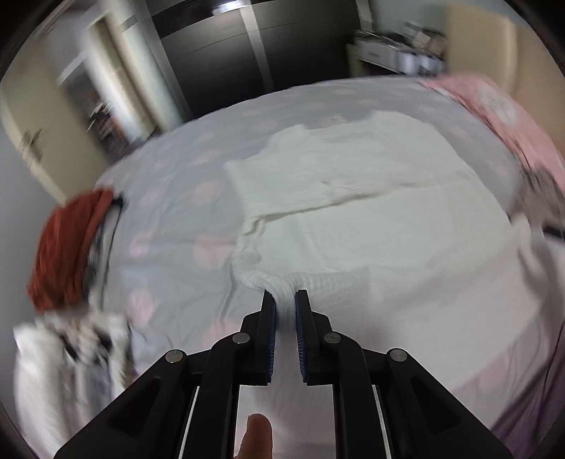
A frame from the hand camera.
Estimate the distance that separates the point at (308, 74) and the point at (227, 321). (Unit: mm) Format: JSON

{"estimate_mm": 1805}

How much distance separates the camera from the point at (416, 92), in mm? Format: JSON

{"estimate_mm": 571}

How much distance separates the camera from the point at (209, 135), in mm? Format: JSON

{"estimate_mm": 592}

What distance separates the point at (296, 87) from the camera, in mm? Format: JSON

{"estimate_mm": 729}

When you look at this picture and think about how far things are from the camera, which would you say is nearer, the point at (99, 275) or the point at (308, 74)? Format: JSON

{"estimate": "point at (99, 275)"}

